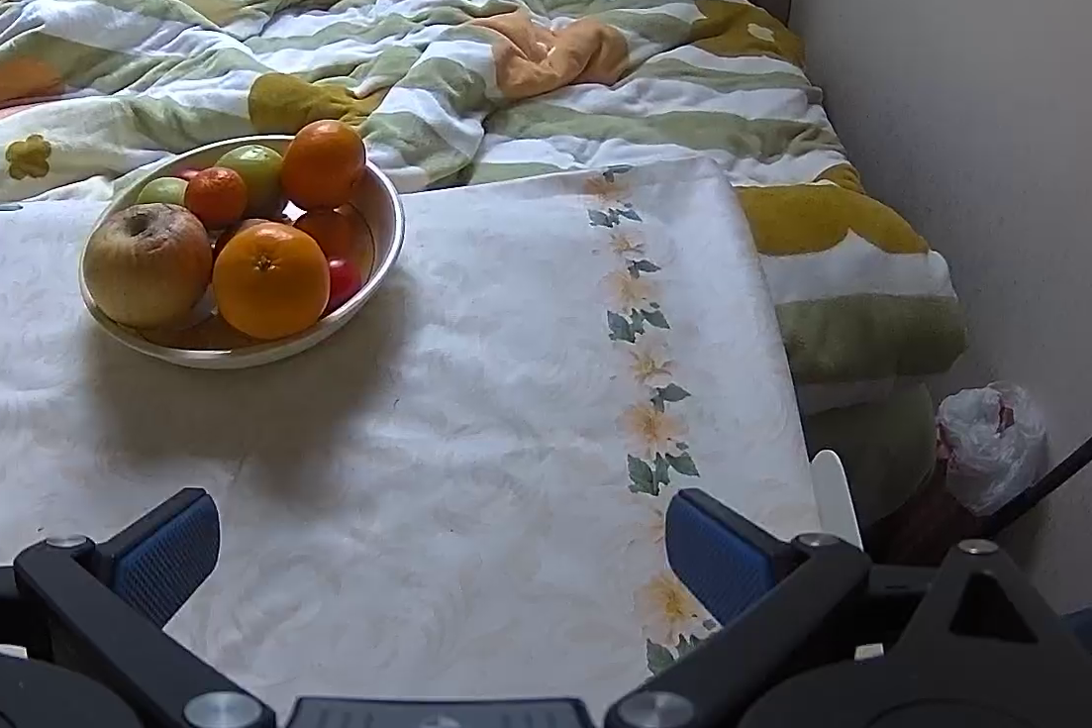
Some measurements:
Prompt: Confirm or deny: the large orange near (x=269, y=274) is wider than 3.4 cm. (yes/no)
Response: Yes.

